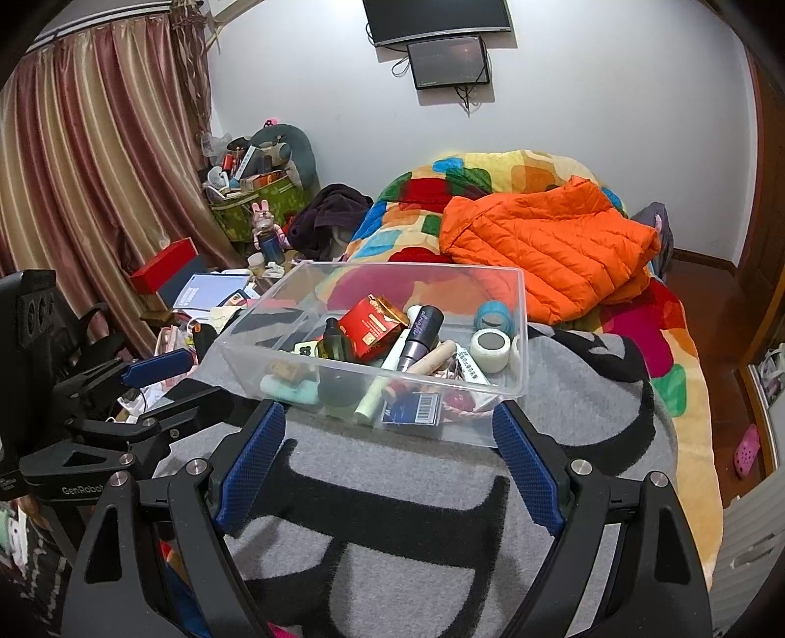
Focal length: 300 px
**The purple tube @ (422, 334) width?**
Something like 3 centimetres.

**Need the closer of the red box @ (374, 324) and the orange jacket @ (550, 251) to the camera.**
The red box, by the look of it.

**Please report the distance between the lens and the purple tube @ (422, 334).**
28 centimetres.

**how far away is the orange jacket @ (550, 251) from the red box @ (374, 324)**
I'd say 37 centimetres.

